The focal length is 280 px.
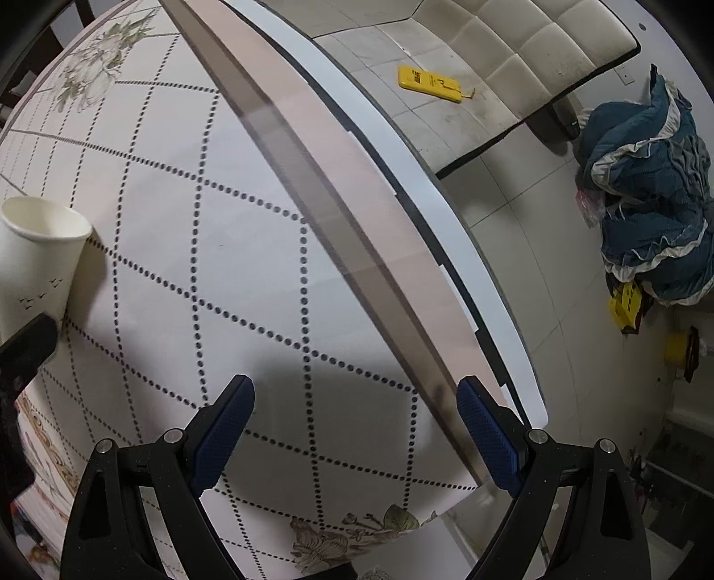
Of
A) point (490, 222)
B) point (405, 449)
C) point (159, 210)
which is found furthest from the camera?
point (490, 222)

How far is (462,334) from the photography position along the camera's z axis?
13.5cm

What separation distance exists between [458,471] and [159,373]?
0.186 metres

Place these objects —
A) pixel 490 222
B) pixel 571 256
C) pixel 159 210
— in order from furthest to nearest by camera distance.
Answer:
pixel 571 256 → pixel 490 222 → pixel 159 210

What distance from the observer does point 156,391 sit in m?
0.114

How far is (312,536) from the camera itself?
13.5 centimetres

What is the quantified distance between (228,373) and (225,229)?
0.069m

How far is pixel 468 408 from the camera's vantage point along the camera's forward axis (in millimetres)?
98

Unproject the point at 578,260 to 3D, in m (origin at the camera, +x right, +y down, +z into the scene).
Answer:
(1.106, -0.209, 1.018)

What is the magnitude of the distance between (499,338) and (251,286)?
13.3cm

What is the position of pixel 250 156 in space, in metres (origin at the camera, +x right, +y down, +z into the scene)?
(-0.052, -0.072, 0.115)

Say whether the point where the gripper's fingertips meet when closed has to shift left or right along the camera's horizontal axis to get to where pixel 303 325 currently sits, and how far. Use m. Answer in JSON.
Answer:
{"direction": "left", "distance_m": 0.025}

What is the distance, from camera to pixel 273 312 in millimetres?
122

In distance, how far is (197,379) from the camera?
0.386 ft

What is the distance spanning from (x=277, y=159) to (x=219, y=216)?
0.128 feet

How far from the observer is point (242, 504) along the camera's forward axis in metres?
0.125

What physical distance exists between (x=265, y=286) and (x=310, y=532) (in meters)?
0.161

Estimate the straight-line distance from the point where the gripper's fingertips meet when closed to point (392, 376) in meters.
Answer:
0.018

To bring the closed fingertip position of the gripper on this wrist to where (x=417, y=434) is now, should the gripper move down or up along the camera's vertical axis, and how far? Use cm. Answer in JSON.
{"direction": "down", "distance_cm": 3.7}

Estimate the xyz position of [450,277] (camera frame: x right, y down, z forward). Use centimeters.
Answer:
(4.8, -1.3, 13.2)

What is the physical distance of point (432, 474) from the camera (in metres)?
0.142

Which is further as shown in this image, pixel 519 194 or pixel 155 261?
pixel 519 194

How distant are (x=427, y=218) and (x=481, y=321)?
6.1 cm

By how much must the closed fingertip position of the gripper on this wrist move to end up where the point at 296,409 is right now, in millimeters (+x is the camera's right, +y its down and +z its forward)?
(-30, 16, -2)

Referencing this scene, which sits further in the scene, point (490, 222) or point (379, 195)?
point (490, 222)

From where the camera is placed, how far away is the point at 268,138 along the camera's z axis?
115 mm
